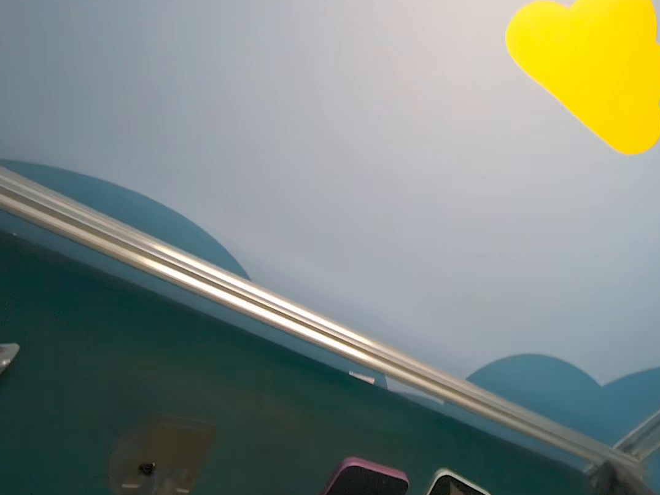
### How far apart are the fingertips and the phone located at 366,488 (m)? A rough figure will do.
0.29 m

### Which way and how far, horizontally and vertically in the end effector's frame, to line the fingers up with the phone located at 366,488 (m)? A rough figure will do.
0.01 m to the left, then 0.23 m down

